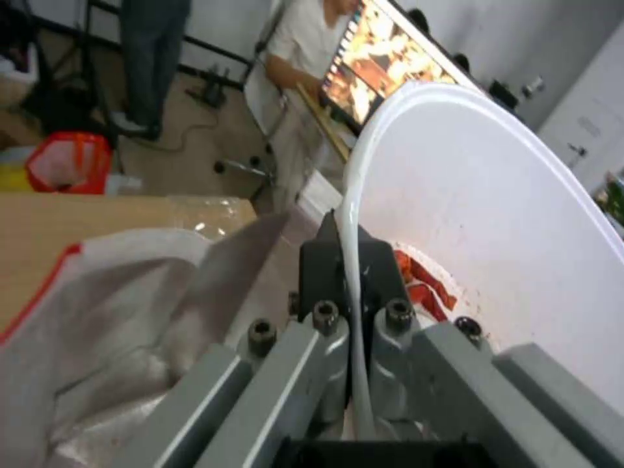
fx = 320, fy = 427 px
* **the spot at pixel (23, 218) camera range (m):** 0.5
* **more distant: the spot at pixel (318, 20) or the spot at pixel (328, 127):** spot at pixel (318, 20)
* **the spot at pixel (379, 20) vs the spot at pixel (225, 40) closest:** spot at pixel (379, 20)
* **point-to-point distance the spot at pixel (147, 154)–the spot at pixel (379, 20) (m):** 1.5
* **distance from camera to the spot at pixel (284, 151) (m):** 1.8
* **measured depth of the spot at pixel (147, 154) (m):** 2.0
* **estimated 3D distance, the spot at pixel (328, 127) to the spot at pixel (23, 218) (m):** 1.1
